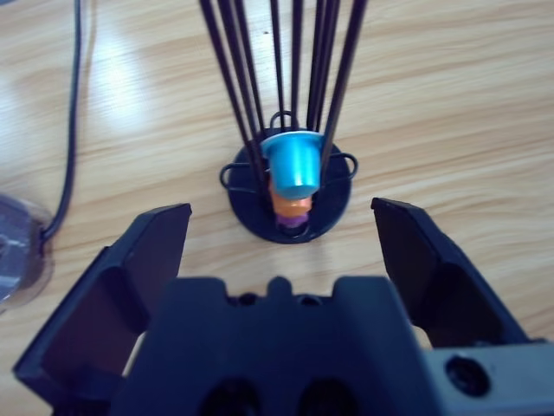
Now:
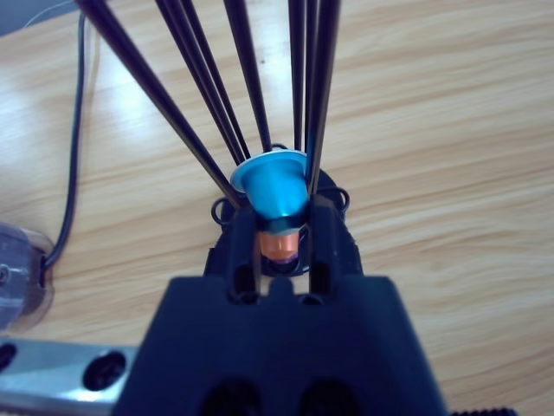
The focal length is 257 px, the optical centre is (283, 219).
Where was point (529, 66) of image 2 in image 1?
[525, 43]
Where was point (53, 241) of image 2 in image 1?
[52, 213]
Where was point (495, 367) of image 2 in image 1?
hidden
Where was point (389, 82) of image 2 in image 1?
[392, 55]
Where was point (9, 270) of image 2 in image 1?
[8, 242]
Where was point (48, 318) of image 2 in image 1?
[47, 291]
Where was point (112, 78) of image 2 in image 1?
[109, 49]
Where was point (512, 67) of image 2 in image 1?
[510, 43]
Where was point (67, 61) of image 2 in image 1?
[61, 33]
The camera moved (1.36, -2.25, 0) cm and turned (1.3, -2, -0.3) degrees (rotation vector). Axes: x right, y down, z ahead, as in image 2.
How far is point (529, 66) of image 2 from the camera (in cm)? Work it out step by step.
Same point in image 1: (525, 43)
Lens distortion: too large to triangulate
Depth by eye ≈ 26.3 cm
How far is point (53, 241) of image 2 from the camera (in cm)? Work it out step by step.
Same point in image 1: (52, 213)
Lens distortion: small
With the camera's turn undone = (52, 213) rotated by (-1.3, 2, 0.3) degrees = (68, 218)
Parallax in y = 218 - 241 = -23 px
Pixels from centre = 218 - 219 = -1 px
Depth = (focal length · move down - pixels from centre · move ahead) / parallax = (257 · (-2.25) - (-1) · 0) / (-23) = (-578.25 - 0) / (-23) = -578.25 / (-23) = 25.1 cm
